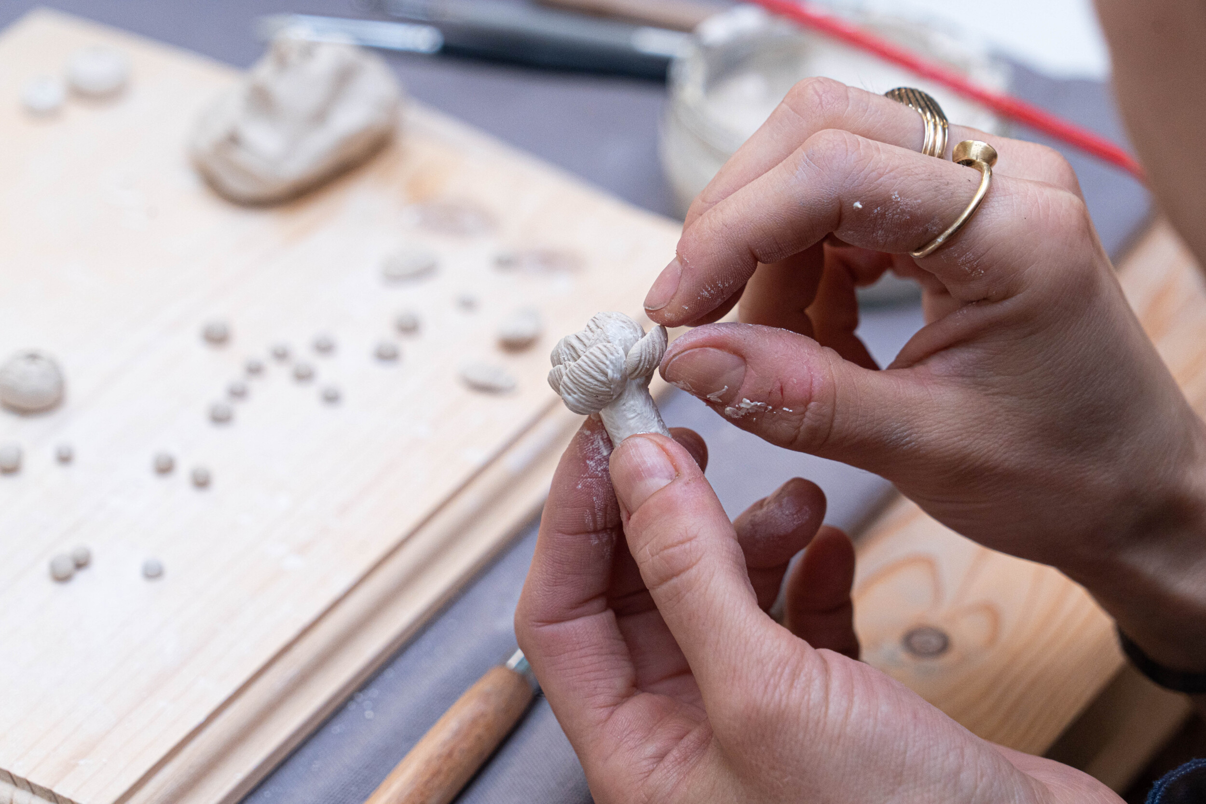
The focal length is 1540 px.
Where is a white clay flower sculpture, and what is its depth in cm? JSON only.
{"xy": [610, 374], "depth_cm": 30.0}
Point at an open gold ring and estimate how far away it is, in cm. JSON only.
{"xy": [980, 164], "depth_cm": 29.5}
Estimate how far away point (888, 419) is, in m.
0.298
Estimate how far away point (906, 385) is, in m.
0.299
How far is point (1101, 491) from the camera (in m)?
0.318
